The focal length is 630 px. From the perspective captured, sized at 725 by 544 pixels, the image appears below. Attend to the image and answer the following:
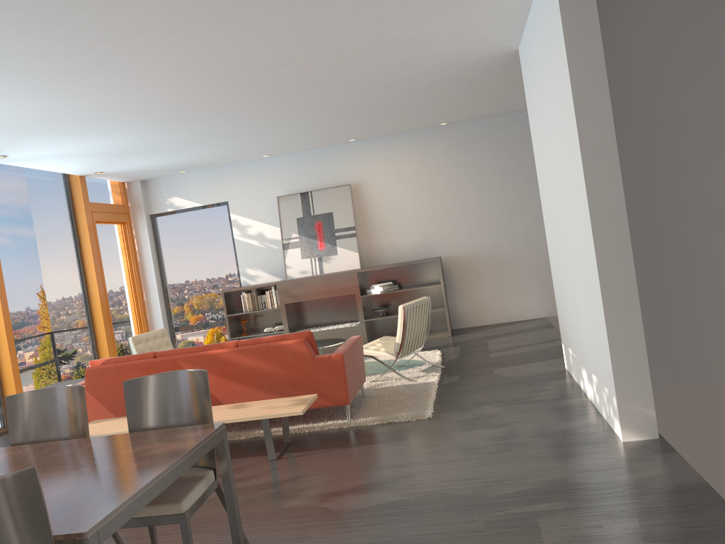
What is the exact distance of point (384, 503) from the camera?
3.60 metres

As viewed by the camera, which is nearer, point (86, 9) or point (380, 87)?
point (86, 9)

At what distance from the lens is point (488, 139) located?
958 centimetres

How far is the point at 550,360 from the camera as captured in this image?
6.61 m

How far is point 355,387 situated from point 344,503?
1.91 meters

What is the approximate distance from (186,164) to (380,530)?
24.6 feet

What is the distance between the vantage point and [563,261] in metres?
5.30

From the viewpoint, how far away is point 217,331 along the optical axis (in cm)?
1052

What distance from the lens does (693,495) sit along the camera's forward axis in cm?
311

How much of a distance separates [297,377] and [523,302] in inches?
209

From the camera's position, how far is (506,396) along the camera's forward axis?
17.9 feet

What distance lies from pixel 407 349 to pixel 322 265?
340 centimetres

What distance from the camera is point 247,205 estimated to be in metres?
10.2

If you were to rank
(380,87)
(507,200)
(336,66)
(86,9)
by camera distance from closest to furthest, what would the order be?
1. (86,9)
2. (336,66)
3. (380,87)
4. (507,200)

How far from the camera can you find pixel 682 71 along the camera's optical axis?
4.77m

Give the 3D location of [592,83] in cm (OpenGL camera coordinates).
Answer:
(143, 113, -389)

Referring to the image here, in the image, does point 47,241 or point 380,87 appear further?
point 47,241

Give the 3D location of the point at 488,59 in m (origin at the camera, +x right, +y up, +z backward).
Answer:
(1.27, 2.08, -6.30)

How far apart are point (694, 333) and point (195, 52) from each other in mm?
4422

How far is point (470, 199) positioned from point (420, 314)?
343 cm

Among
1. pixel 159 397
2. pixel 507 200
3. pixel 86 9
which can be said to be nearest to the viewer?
pixel 159 397

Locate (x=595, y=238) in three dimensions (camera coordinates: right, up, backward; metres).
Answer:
(1.46, 0.18, -3.93)
